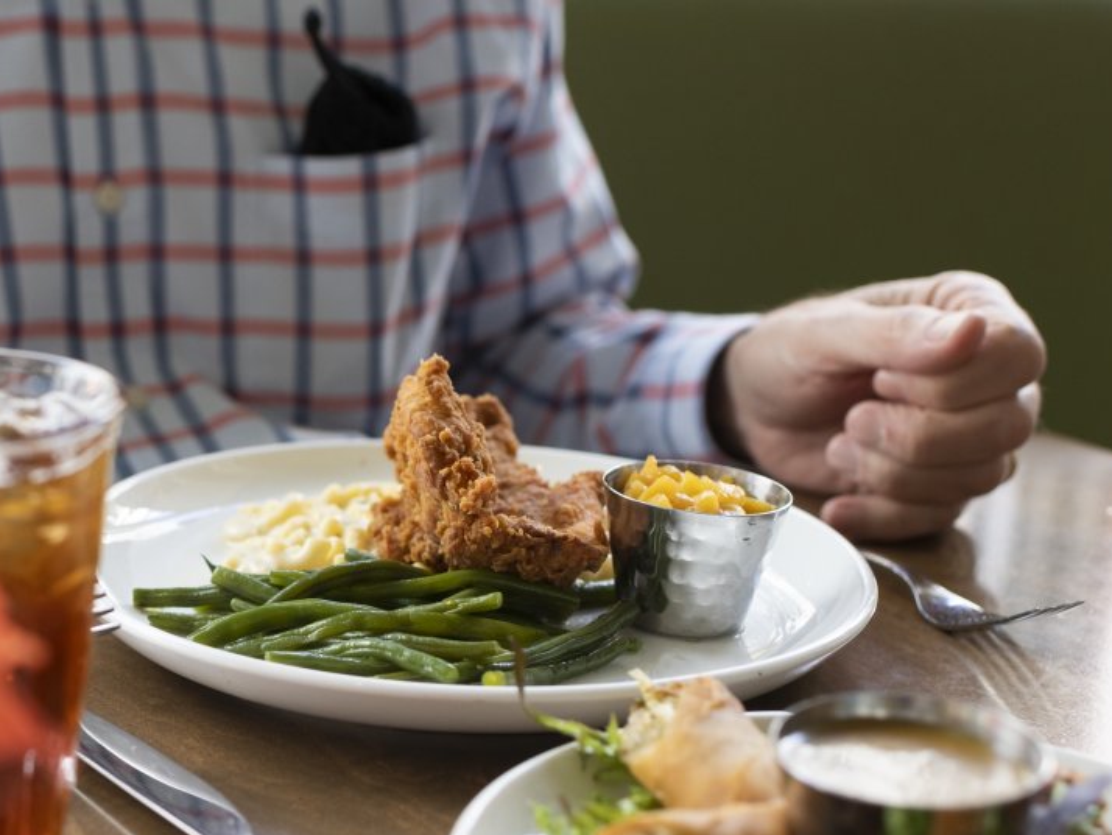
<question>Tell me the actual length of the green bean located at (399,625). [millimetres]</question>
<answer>110 millimetres</answer>
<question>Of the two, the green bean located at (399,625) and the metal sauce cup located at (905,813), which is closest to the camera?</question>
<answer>the metal sauce cup</answer>
